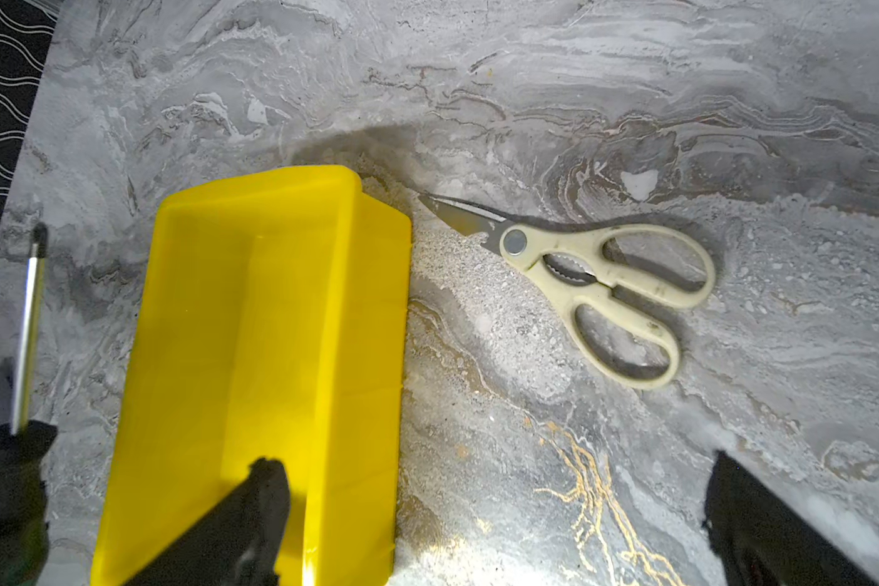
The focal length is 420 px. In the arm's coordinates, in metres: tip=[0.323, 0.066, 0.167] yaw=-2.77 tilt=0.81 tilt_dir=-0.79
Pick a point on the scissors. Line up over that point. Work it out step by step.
Scissors: pixel (608, 281)
Spot straight below the gripper: (605, 411)
Gap right in the picture ≈ 0.008 m
Gap up in the picture ≈ 0.068 m
Picture right, in the arm's axes = (cos(yaw), sin(yaw)) = (cos(-2.77), sin(-2.77)) = (-0.932, -0.363)
Picture up, in the arm's axes = (-sin(yaw), cos(yaw)) = (0.363, -0.932)
Move = gap right * picture right + gap up * picture up = 0.008 * (-0.932, -0.363) + 0.068 * (0.363, -0.932) = (0.017, -0.066) m
New position = tip + move = (0.323, 0.066) + (0.017, -0.066) = (0.340, 0.000) m
Length of the move = sqrt(0.017^2 + (-0.066)^2) = 0.068 m
Lined up before moving (within 0.02 m)? 0.068 >= 0.02, so no
